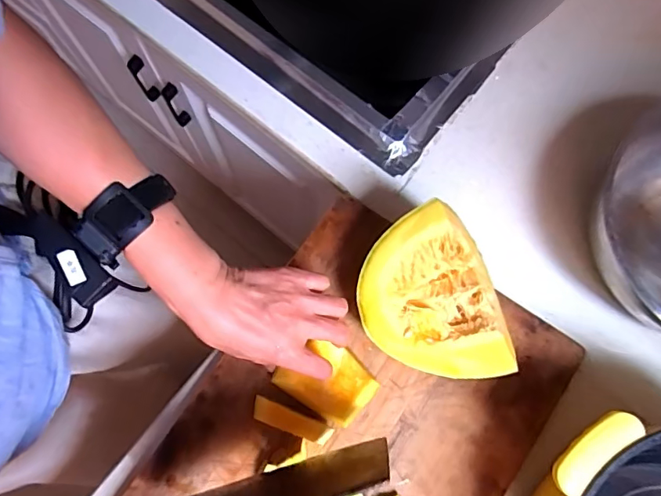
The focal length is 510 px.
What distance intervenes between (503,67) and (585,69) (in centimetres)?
9.0

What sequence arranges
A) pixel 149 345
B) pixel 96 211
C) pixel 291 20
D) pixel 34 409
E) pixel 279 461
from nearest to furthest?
pixel 96 211 < pixel 34 409 < pixel 279 461 < pixel 291 20 < pixel 149 345

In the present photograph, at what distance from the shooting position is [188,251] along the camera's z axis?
13.87 inches

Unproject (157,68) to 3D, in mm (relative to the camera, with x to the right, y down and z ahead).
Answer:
(-245, -252, 703)

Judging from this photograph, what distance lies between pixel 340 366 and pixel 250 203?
2.209 ft

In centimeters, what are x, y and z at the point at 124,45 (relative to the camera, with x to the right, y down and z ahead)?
(-30.6, -30.1, 74.1)

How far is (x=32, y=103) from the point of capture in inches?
11.66

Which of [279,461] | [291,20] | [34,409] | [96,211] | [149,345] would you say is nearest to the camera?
[96,211]

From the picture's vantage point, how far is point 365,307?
43.4 centimetres

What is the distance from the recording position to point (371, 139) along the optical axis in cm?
53.8

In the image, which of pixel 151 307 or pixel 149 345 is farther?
pixel 149 345

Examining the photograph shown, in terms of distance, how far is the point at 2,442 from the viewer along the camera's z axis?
0.347 metres

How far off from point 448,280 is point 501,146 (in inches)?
7.43

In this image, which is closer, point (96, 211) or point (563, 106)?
point (96, 211)

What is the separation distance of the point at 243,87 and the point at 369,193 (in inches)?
7.23

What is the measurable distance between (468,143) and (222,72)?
27.8 cm

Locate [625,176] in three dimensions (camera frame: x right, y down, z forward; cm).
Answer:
(29.5, -7.1, 52.9)

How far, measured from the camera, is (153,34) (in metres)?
0.565

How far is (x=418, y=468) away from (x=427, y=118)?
34.4cm

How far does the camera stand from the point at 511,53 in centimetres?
56.3

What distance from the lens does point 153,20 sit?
565 mm

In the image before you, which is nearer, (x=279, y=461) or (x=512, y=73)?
(x=279, y=461)

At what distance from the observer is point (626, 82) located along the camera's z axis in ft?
1.866
